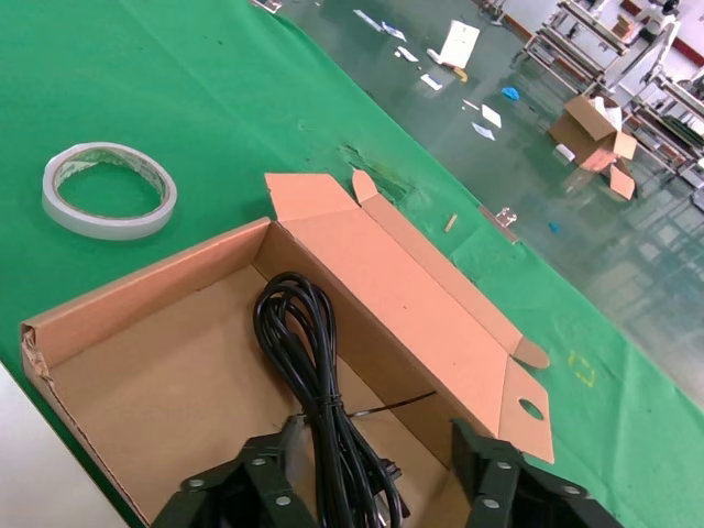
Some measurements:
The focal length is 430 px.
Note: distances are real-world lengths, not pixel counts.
Point column 53, row 407 and point column 32, row 141 sit about 22.6 centimeters from each other.
Looking through the camera, point column 319, row 421 is about 26.8 centimeters away.
In camera coordinates, point column 506, row 36 has a depth of 605.6 centimeters.
The nearer to the camera, of point column 587, row 145 and point column 53, row 407, is point column 53, row 407.
Of point column 32, row 141 and point column 267, row 100, the one sitting further away is point column 267, row 100.
In camera coordinates, point column 680, row 425 has a depth of 54.4 centimeters.
